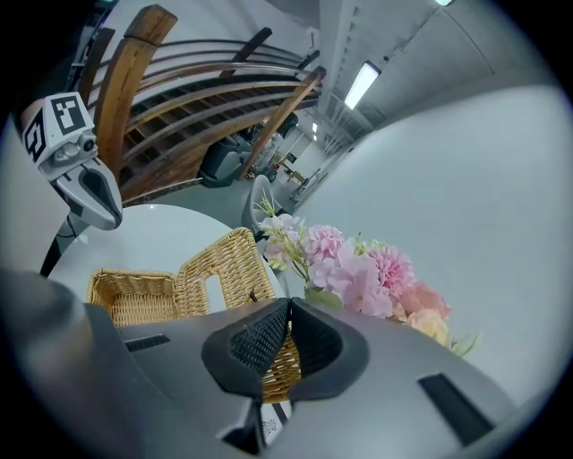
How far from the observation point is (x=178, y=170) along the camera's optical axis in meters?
1.105

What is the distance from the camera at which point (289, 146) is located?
127.41 inches

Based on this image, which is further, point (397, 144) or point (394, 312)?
point (397, 144)

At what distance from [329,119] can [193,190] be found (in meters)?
3.532

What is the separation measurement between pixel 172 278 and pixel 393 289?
245mm

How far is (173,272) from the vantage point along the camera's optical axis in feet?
0.738

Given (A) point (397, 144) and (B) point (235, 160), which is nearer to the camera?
(A) point (397, 144)

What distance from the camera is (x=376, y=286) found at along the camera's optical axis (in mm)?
91

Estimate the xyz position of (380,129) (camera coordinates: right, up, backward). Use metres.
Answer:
(1.480, 1.668, -1.667)

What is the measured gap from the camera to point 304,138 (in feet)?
10.267

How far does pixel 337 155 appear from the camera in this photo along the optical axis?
3.244 m

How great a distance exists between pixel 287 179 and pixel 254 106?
7.153 feet

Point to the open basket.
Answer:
(134, 295)

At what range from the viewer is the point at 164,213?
282 mm

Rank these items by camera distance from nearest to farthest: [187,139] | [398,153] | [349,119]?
[398,153], [187,139], [349,119]

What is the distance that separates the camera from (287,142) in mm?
3208

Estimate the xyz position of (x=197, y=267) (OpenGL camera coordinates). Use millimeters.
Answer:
(-122, -48, -156)

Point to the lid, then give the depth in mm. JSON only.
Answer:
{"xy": [220, 268], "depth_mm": 147}

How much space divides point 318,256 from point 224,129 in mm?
1807
